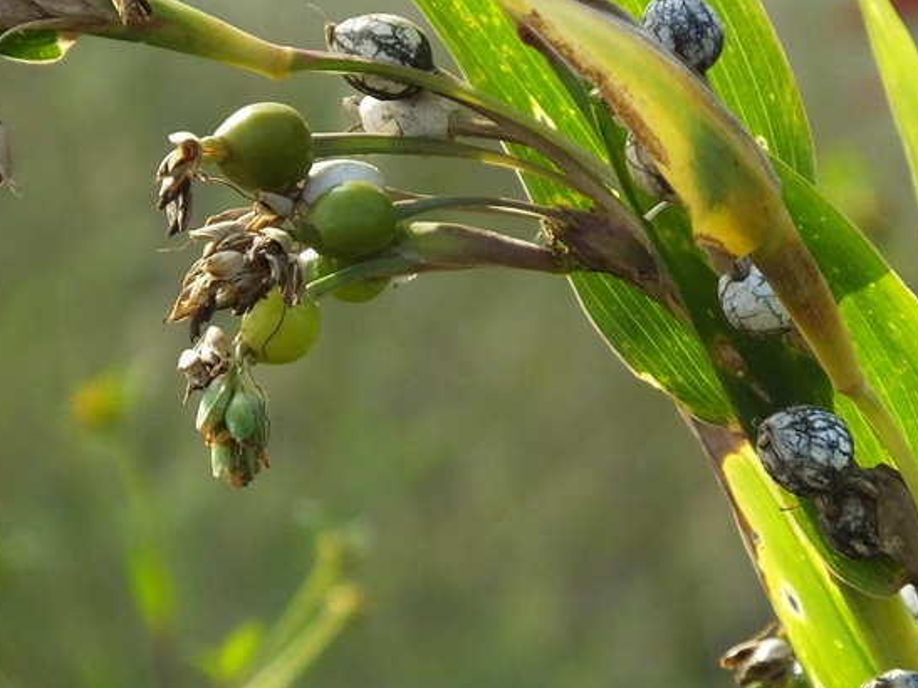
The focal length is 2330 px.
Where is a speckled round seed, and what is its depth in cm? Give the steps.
Location: (381, 49)
Edges: (326, 27), (432, 67)
Apparent span = sqrt((432 - 326)^2 + (67 - 27)^2) = 113 px
Actual span: about 1.0 cm
Depth = focal length * actual span / apparent span = 2330 * 1.0 / 113 = 20.6 cm
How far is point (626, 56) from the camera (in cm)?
19.4
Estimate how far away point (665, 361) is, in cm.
23.6
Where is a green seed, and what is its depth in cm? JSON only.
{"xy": [264, 148], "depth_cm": 19.6}
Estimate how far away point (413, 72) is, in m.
0.202
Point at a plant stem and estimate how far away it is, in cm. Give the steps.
Location: (430, 150)
Edges: (312, 138), (571, 180)
Apparent span = sqrt((571 - 312)^2 + (180 - 138)^2) = 262 px
Actual span: about 2.3 cm
Depth = focal length * actual span / apparent span = 2330 * 2.3 / 262 = 20.5 cm
